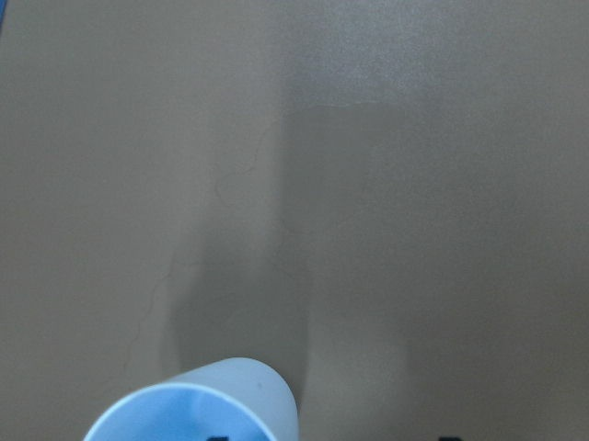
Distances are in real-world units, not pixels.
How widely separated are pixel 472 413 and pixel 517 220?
9.7 cm

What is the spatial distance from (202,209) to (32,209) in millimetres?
101

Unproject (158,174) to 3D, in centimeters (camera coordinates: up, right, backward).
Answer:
(2.5, -7.5, -23.5)

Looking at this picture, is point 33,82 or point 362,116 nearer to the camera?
point 362,116

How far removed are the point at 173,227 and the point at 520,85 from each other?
0.644 ft

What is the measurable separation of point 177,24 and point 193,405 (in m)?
0.21

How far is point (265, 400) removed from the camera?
16.1cm

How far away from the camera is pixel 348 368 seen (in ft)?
0.70

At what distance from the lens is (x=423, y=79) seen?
0.732ft

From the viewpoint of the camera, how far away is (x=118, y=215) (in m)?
0.24

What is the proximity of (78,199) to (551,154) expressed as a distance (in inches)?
9.96

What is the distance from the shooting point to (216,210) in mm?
229

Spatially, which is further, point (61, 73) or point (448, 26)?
point (61, 73)

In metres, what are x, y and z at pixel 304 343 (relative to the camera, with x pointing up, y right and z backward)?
(-0.064, 0.005, -0.217)

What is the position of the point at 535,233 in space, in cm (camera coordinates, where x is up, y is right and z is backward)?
(-0.7, 11.9, -20.9)

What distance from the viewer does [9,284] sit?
9.43 inches

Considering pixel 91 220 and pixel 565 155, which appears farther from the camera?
pixel 91 220

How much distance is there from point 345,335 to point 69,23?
24.0 cm

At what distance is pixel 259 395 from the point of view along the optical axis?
0.528 ft

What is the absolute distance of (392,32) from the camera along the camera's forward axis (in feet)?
0.75

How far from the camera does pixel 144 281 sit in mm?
230
